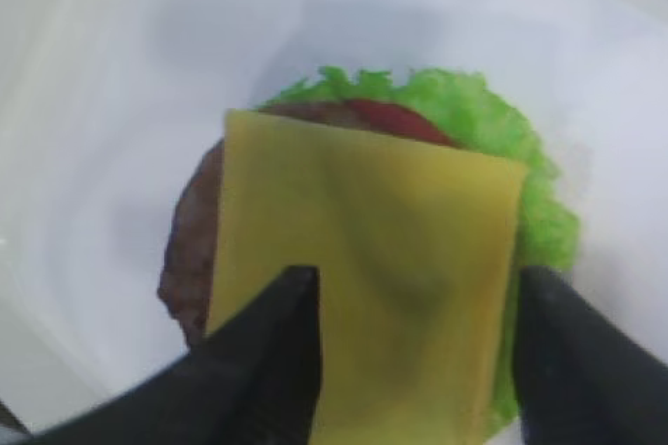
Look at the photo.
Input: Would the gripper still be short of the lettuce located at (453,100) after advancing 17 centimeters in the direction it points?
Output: No.
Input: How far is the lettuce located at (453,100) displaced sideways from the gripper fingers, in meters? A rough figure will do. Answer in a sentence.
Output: The horizontal offset in the image from the tool tip to the lettuce located at (453,100) is 0.01 meters to the right.
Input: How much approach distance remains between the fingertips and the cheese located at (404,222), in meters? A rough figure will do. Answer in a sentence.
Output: The forward distance from the fingertips along the approach axis to the cheese located at (404,222) is 0.05 meters.
